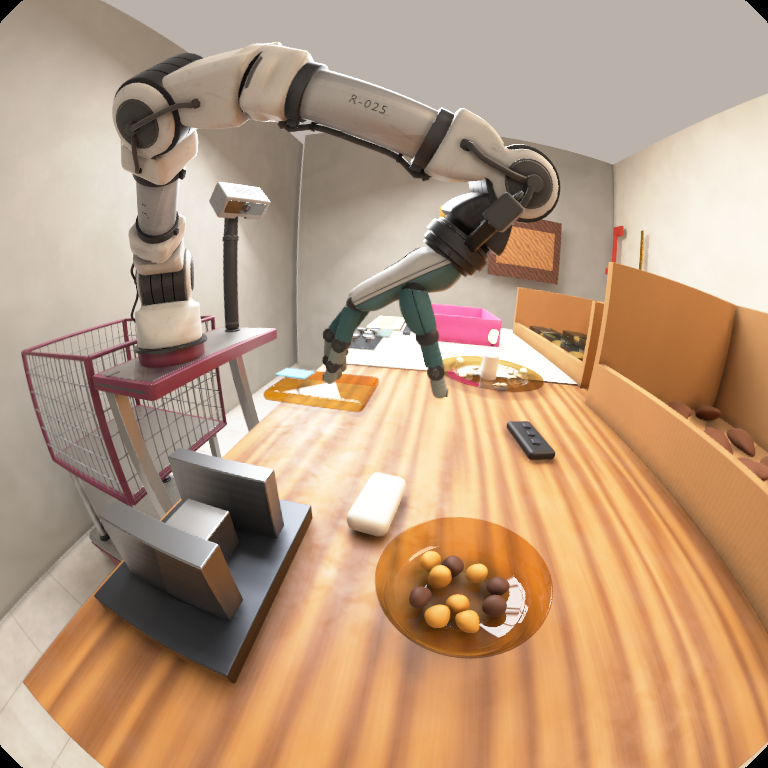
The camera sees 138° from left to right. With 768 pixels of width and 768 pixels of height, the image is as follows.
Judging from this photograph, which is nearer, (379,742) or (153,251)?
(379,742)

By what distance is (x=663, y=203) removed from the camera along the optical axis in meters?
1.54

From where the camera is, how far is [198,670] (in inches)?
6.58

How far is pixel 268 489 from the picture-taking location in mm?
302

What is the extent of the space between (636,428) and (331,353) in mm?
676

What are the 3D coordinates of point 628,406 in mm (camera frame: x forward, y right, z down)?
(594, 577, 53)

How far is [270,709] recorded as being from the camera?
15.0 centimetres

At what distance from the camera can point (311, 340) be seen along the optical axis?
10.613 ft

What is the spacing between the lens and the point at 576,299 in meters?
1.72

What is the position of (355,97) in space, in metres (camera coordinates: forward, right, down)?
(0.180, -0.023, -0.228)

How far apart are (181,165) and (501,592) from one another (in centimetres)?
61.3

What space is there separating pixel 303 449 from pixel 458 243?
444mm

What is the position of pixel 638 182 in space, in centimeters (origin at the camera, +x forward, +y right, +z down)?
(179.6, 229.9, -182.0)

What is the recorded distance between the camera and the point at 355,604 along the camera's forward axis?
10.72 inches

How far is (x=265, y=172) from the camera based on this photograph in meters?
2.20

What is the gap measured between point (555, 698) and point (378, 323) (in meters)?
1.75

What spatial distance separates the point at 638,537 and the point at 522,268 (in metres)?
2.76

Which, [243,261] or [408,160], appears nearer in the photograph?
[243,261]

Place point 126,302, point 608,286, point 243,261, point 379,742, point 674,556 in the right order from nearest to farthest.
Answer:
point 379,742 → point 674,556 → point 608,286 → point 126,302 → point 243,261

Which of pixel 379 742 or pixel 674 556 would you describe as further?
pixel 674 556

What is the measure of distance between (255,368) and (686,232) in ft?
12.06

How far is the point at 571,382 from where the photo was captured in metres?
0.98

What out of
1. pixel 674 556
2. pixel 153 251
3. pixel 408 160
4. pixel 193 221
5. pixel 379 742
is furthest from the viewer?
pixel 408 160
